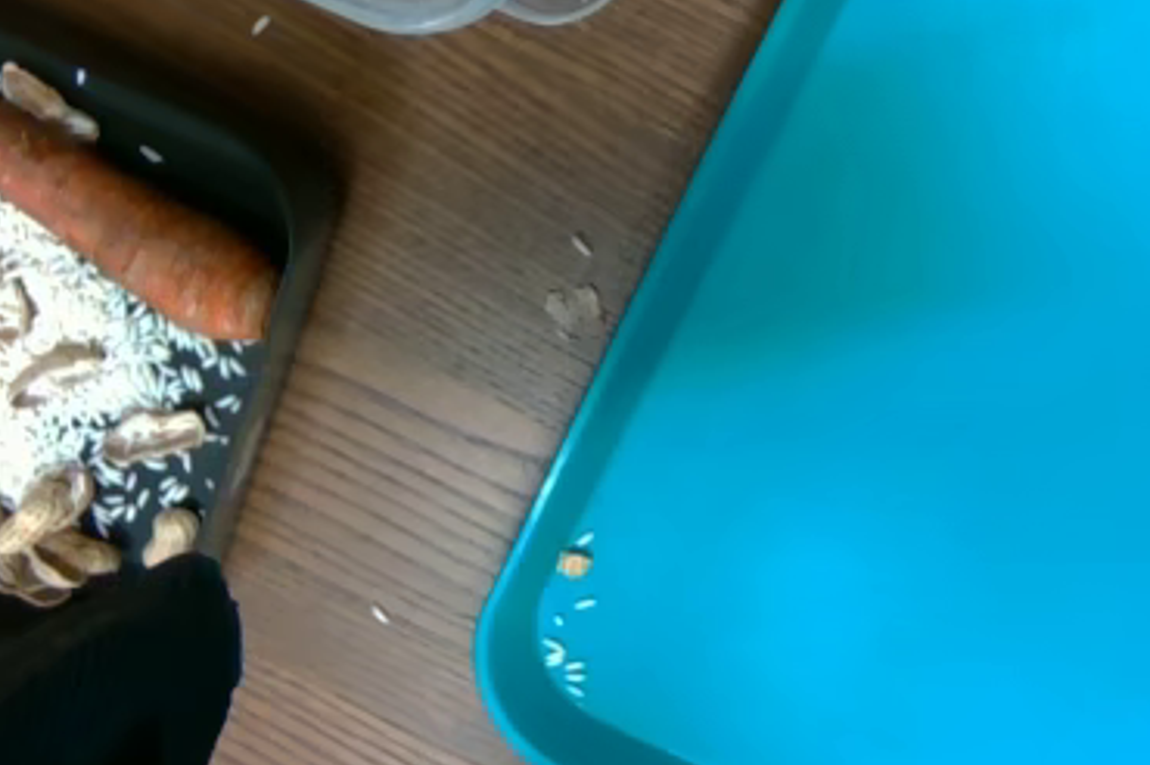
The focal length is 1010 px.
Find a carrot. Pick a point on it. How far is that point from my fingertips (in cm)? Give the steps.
Where the fingertips would meet: pixel (713, 613), depth ~ 9.5 cm
Carrot: pixel (163, 250), depth ~ 25.0 cm
Forward = object depth - fingertip depth = 25.0 - 9.5 = 15.5 cm
Right of the fingertips ~ -13.8 cm
Down from the fingertips ~ -3.5 cm
Distance = sqrt(forward**2 + right**2 + down**2) = sqrt(15.5**2 + (-13.8)**2 + (-3.5)**2) = 21.0 cm
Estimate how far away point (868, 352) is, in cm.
27.1
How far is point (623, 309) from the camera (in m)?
0.275
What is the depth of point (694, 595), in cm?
29.7
